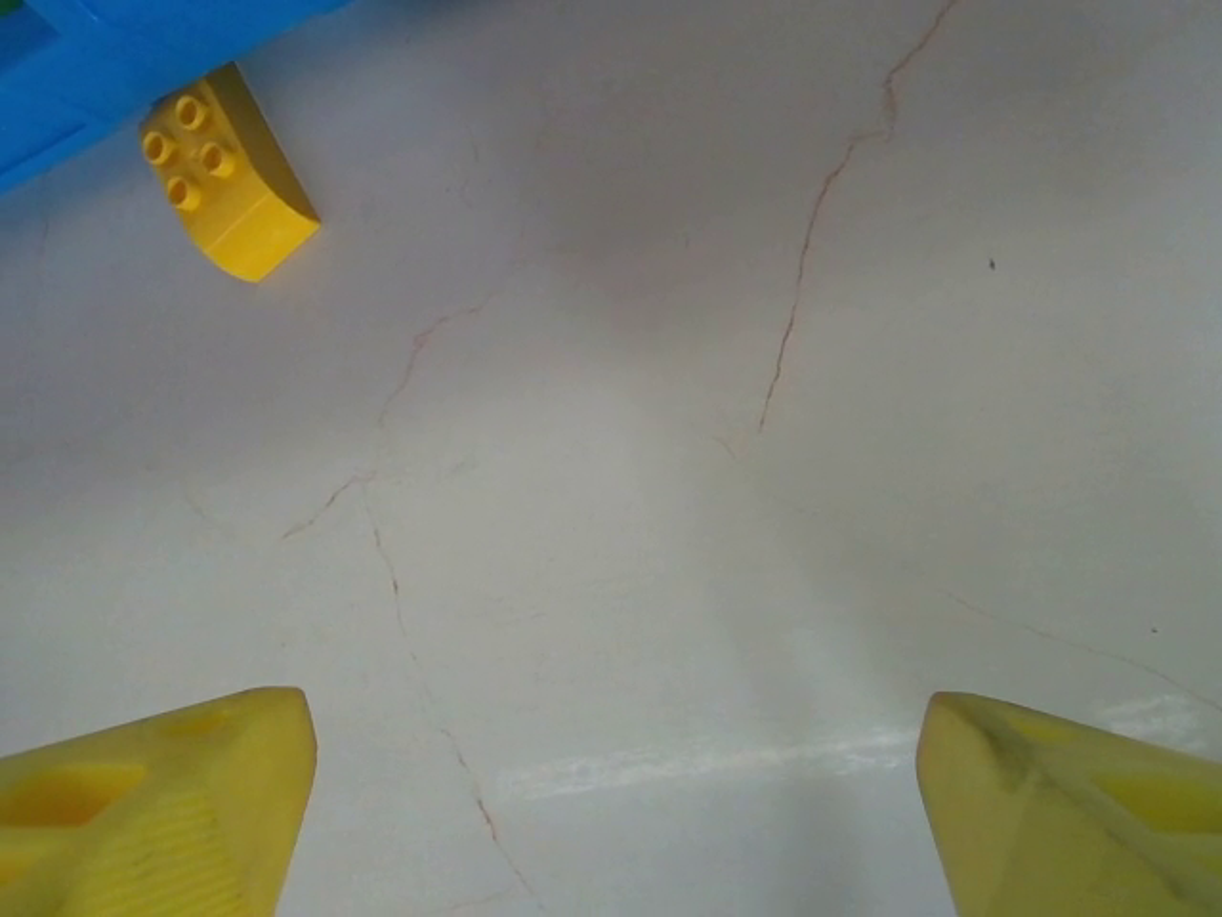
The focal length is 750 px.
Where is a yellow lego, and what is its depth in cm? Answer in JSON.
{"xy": [210, 148], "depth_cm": 21.4}
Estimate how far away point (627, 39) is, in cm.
19.4
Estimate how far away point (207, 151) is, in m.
0.214
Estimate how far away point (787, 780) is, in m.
0.196
